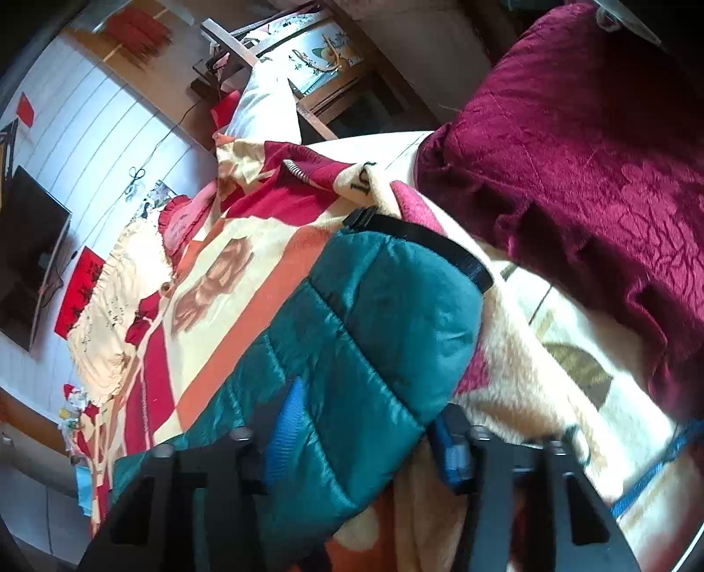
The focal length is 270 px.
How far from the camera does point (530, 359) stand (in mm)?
87

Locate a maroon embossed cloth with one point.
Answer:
(572,145)

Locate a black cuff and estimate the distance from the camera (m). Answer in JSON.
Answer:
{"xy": [422, 240], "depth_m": 0.113}

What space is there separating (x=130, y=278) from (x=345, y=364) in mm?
1084

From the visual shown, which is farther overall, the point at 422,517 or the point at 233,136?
the point at 233,136

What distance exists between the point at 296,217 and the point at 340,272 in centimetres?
19.6

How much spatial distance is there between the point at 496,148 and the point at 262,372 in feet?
0.731

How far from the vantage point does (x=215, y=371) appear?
0.249m

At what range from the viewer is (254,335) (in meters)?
0.238

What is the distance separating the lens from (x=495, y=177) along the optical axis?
14.9cm

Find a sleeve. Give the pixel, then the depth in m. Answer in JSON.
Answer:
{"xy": [374, 334], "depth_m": 0.110}

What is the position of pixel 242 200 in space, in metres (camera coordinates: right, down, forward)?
(-0.210, -0.209, 0.447)

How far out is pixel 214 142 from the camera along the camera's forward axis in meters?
0.815

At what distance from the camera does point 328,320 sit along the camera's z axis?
13.4cm

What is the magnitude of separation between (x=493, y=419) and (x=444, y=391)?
2.6cm

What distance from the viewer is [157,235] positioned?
83.3 centimetres

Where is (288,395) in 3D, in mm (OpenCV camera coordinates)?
(-27, 34, 105)

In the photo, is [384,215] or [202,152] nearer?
[384,215]

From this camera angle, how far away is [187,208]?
71.1 cm

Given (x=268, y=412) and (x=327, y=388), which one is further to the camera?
(x=327, y=388)
